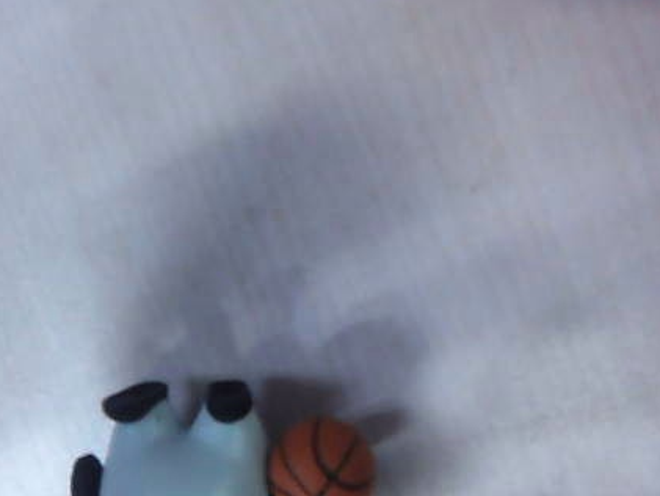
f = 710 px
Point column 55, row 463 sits 5 inches from the camera.
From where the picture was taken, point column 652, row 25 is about 4 inches away.
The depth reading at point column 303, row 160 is 4 inches.
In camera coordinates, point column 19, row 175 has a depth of 4 inches.
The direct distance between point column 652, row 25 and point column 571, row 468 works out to 3 inches.
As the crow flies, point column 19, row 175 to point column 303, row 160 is 2 inches.
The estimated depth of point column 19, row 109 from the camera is 4 inches.
